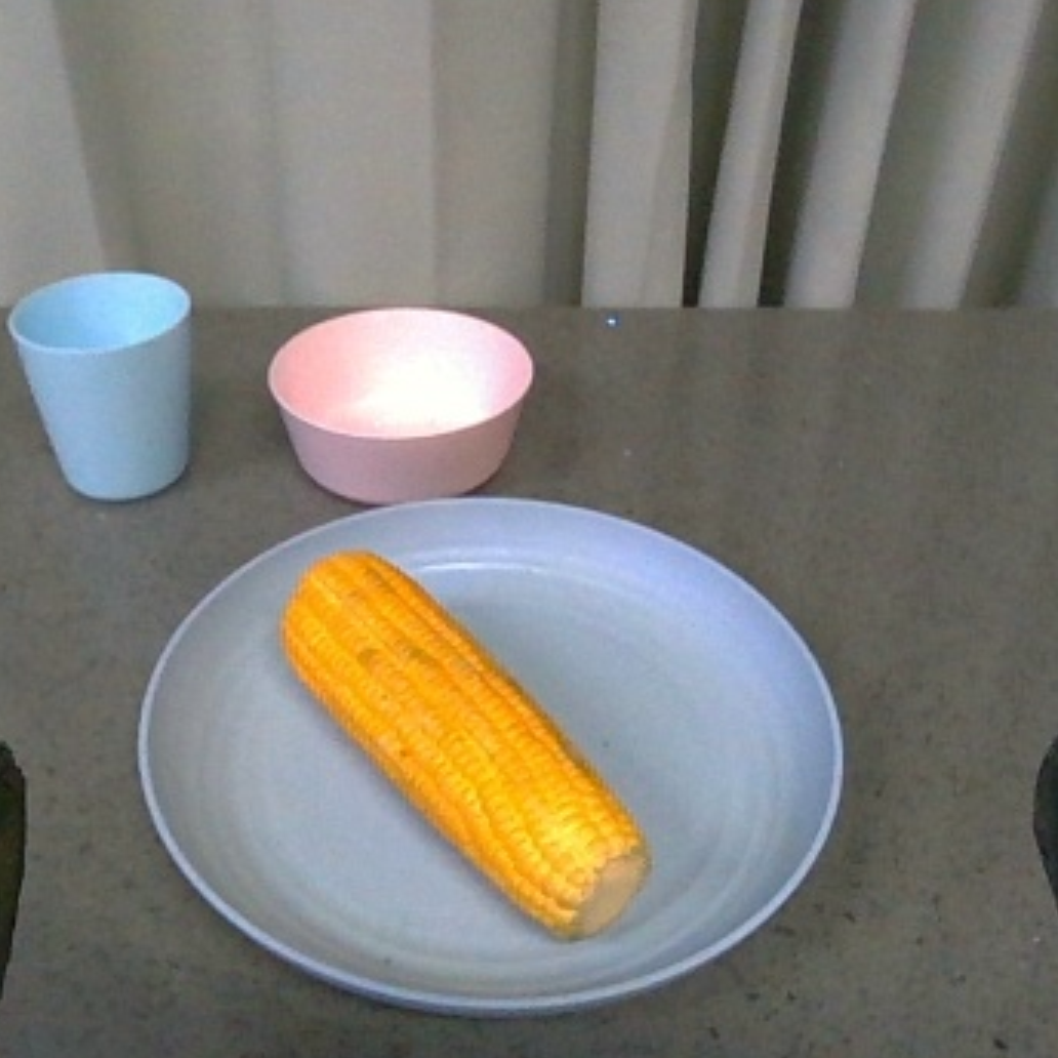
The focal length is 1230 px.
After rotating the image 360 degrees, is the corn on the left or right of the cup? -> right
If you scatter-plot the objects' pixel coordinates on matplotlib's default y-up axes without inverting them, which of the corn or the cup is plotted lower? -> the cup
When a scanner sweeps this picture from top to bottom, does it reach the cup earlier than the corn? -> yes
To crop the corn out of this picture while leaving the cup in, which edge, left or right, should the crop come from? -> right
